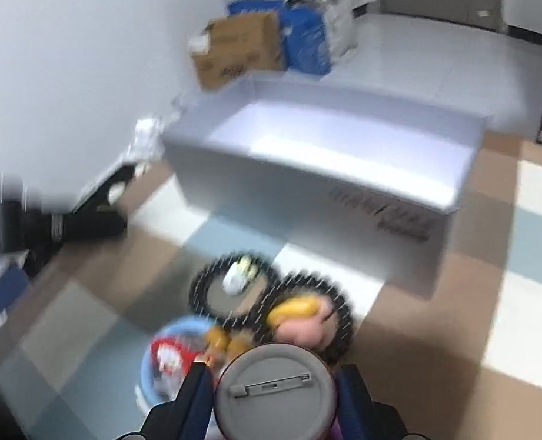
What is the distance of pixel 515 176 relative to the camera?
0.735 feet

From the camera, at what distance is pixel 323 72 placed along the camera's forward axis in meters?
1.38

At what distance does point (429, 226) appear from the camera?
0.14 m

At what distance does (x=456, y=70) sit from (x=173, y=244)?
1548 millimetres

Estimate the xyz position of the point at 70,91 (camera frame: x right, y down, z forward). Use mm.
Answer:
(-546, -377, 852)

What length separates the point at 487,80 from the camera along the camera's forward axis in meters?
1.24

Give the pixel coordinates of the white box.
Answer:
(325, 165)

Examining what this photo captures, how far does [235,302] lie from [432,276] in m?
0.10

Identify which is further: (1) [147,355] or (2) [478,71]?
(2) [478,71]

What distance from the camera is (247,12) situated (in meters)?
1.19

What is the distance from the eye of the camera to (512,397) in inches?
4.75

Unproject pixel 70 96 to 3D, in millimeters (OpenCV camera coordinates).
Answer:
(-547, -365, 859)

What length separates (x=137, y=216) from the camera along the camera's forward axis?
10.41 inches

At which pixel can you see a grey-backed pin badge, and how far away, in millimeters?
[275,403], 100 millimeters

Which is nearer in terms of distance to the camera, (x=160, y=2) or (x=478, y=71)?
(x=160, y=2)

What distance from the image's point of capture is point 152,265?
0.22 m

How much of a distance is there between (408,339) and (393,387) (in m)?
0.03

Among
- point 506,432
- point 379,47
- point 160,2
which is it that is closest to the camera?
point 506,432

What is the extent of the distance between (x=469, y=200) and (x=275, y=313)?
152 mm
